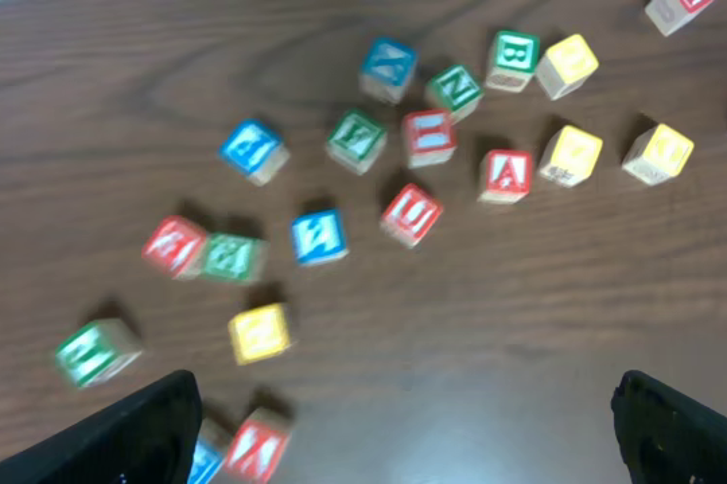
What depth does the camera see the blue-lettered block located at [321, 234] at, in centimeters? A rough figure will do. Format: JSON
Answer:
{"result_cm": 29}
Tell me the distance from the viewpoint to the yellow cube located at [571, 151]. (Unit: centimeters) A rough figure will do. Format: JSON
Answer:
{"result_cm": 31}
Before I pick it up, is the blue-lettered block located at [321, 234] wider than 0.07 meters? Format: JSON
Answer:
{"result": false}
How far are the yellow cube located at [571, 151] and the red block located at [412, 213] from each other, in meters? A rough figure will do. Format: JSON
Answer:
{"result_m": 0.12}
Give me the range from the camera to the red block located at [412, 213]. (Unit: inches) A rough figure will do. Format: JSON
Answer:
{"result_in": 12}
